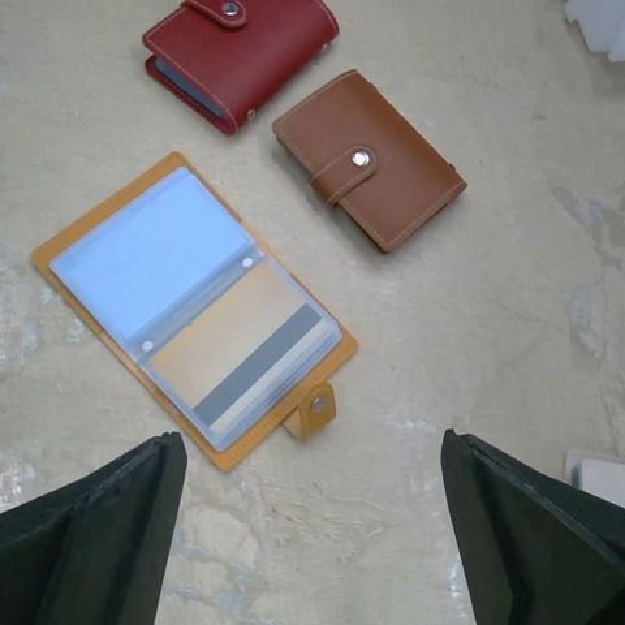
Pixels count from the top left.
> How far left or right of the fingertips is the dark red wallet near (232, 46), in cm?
4.8 cm left.
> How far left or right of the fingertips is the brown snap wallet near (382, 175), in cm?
4.2 cm right.
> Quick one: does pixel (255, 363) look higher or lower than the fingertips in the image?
Higher.
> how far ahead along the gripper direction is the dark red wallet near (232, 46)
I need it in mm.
About 279 mm.
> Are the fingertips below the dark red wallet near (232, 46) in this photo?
Yes.
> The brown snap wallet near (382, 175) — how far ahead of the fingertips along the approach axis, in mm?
About 224 mm.
